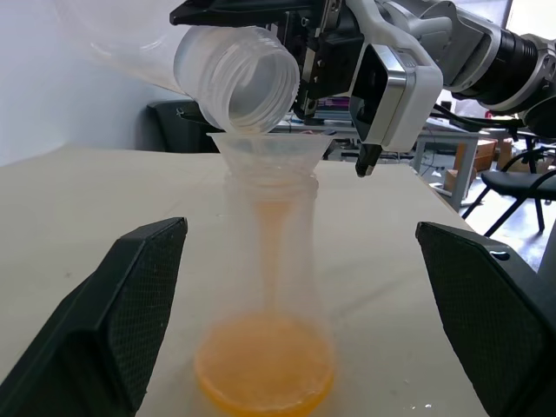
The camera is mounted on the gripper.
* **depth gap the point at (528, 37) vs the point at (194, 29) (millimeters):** 97
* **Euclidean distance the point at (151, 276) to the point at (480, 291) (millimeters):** 71
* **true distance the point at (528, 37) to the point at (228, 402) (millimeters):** 332
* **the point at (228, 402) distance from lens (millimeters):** 185
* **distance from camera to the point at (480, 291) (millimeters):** 72
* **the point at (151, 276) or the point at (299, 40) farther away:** point at (299, 40)
